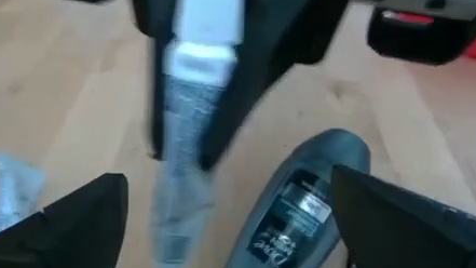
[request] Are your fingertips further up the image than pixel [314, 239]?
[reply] Yes.
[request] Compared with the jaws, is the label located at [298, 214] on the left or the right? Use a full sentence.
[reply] The label located at [298, 214] is positioned to the gripper's right.
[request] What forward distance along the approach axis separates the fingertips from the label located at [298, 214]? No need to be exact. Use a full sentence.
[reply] The approach depth from the fingertips to the label located at [298, 214] is about 0.05m.
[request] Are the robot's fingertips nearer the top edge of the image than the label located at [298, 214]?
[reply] Yes.
